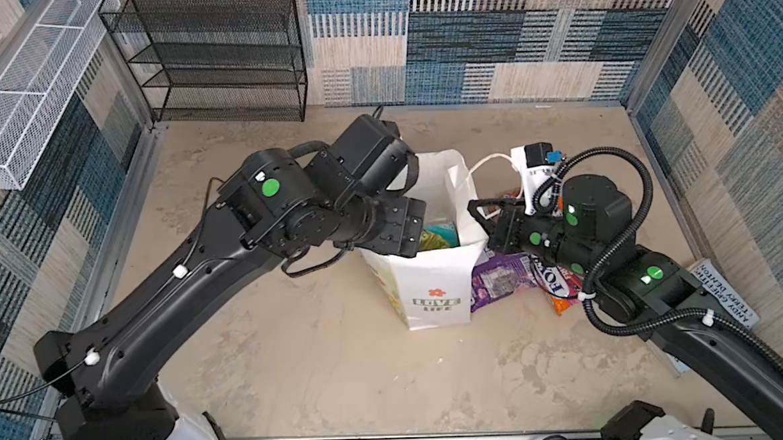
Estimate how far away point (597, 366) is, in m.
0.853
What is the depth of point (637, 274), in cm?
53.7
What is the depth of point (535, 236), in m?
0.633
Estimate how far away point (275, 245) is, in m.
0.408
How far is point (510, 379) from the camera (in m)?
0.840
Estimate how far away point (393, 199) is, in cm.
56.1
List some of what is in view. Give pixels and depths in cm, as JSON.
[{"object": "black wire shelf rack", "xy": [215, 45], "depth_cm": 113.5}]
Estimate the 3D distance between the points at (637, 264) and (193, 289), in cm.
45.4
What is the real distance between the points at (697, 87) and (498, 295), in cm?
60.8
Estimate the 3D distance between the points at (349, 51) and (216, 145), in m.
0.376
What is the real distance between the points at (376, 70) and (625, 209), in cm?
75.5
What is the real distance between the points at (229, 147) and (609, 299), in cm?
88.1
